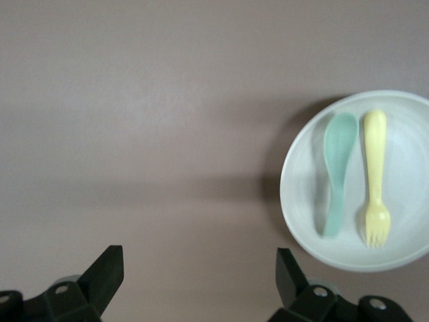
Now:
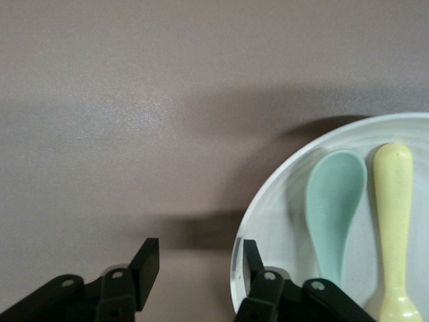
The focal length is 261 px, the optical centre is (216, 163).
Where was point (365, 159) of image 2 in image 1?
[359, 119]
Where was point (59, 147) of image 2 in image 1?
[175, 112]
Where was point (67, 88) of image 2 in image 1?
[182, 76]
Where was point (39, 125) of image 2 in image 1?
[164, 98]
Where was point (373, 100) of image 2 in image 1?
[364, 85]
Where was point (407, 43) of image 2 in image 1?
[384, 51]
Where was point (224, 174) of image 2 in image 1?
[274, 128]
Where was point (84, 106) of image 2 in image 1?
[192, 87]
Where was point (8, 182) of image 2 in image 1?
[142, 134]
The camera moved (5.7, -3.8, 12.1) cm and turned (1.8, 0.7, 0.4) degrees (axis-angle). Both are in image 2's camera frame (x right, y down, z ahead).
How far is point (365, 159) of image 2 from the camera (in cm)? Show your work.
Same point in image 1: (359, 119)
Lens distortion: small
Corrected for the turn = (359, 119) rotated by (-1.8, -0.7, -0.4) degrees = (354, 127)
Disparity in y = 127 - 159 = -32 px
Pixels from centre = 127 - 163 = -36 px
Depth = (focal length × move down - pixels from centre × move ahead) / disparity = (261 × (-3.8) - (-36) × 12.1) / (-32) = (-991.8 - (-435.6)) / (-32) = -556.2 / (-32) = 17.4 cm
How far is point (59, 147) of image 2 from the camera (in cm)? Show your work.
Same point in image 1: (175, 112)
Lens distortion: small
Corrected for the turn = (175, 112) rotated by (-1.8, -0.7, -0.4) degrees = (172, 121)
Disparity in x = 172 - 59 = 113 px
Pixels from centre = 172 - 216 = -44 px
Depth = (focal length × move right - pixels from centre × move ahead) / disparity = (261 × 5.7 - (-44) × 12.1) / 113 = (1487.7 - (-532.4)) / 113 = 2020.1 / 113 = 17.9 cm
